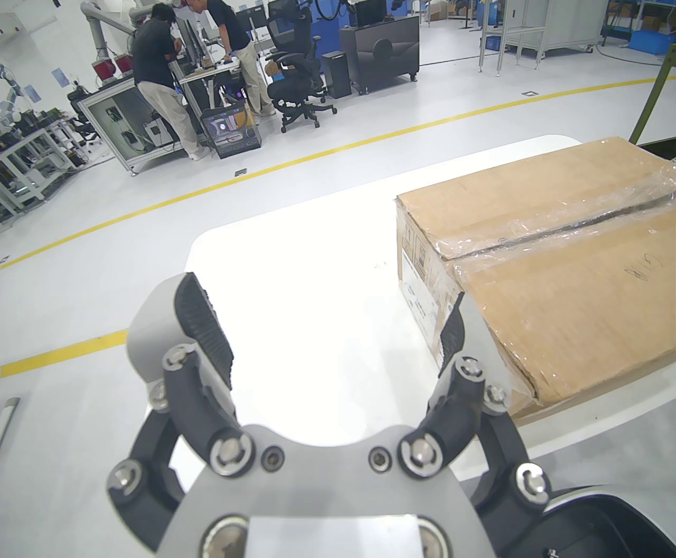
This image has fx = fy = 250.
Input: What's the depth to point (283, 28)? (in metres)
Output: 2.84 m
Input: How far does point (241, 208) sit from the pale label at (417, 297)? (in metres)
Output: 1.87 m
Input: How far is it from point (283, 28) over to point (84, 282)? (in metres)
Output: 3.46 m
